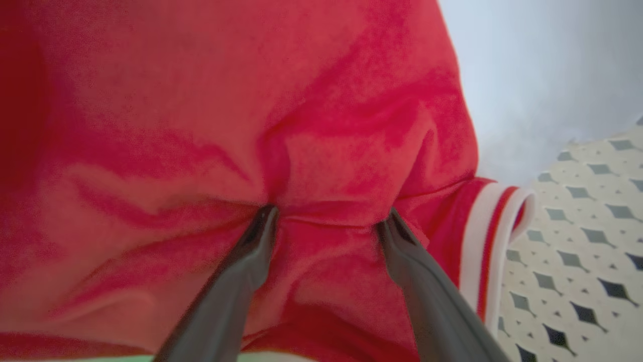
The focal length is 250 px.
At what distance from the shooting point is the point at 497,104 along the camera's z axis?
0.437ft
